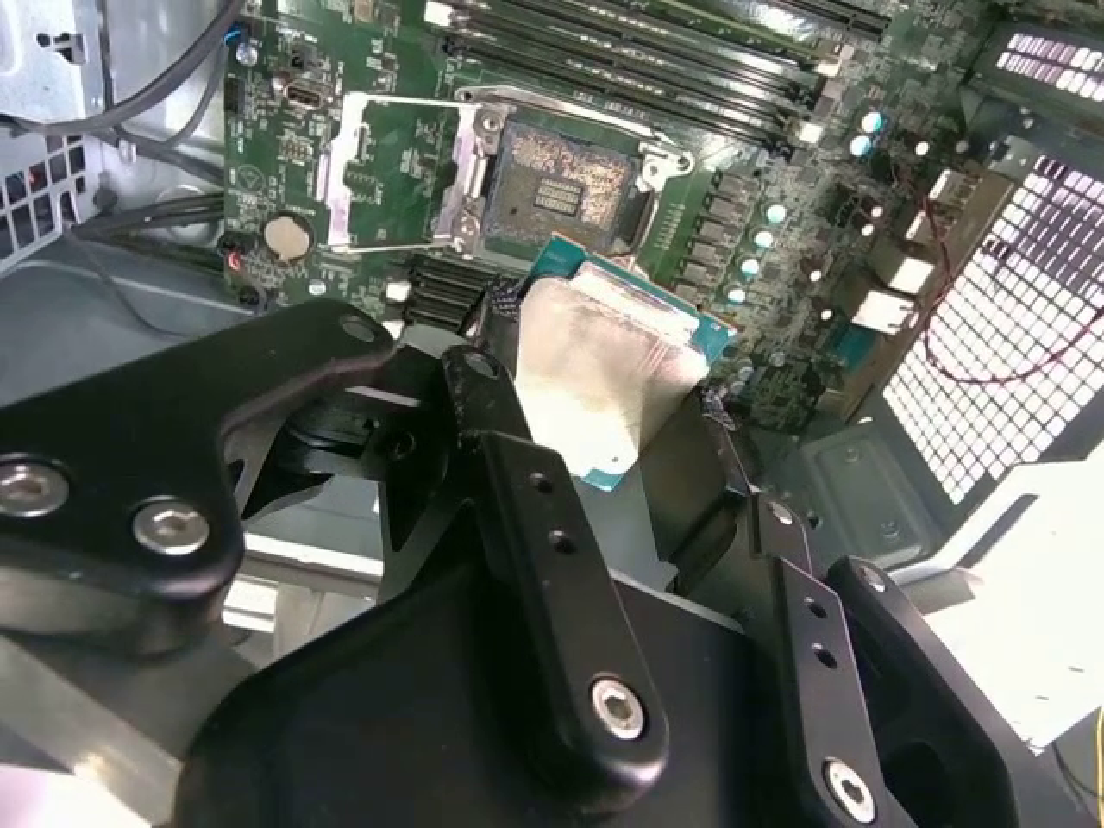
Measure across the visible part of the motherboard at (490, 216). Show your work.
True span ≈ 30.1 cm
Opposite edges: (228, 216), (916, 216)
Span in pixels = 916 - 228 = 688 px
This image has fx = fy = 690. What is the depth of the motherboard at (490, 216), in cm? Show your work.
Distance = focal length * true span / span in pixels = 690 * 30.1 / 688 = 30.2 cm
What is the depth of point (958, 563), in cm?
23.7
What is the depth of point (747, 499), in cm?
12.1
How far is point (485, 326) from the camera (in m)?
0.131
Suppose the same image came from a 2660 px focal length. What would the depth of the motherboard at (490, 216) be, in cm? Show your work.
Distance = focal length * true span / span in pixels = 2660 * 30.1 / 688 = 116.4 cm
